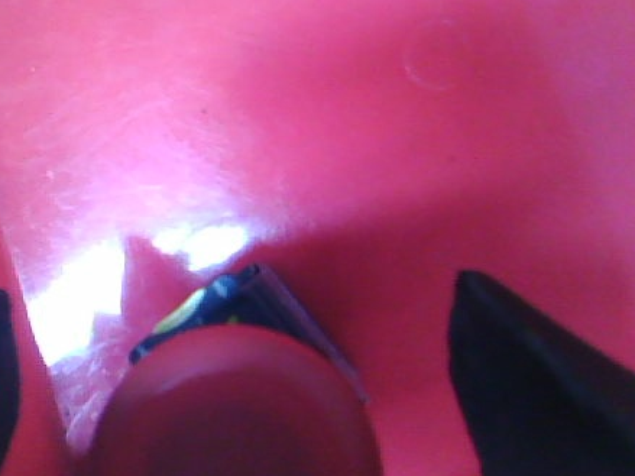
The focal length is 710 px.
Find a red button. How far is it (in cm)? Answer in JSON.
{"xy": [232, 427], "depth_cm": 8.5}
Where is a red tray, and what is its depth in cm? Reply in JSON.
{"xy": [275, 31], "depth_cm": 17.0}
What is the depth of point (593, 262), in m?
0.16
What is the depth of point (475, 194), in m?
0.16
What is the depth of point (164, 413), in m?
0.09
